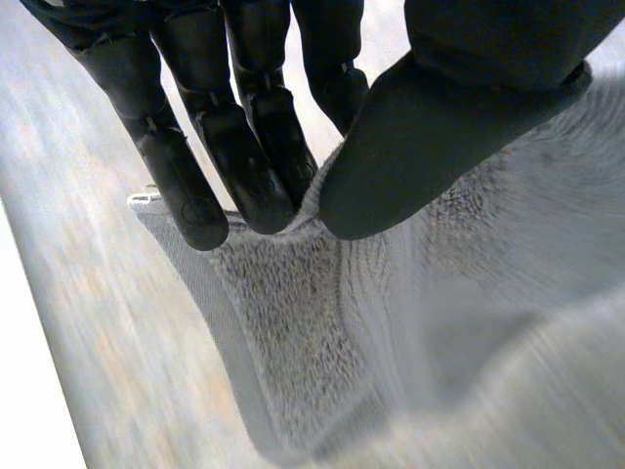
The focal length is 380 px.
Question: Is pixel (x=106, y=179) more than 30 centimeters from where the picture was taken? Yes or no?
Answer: Yes.

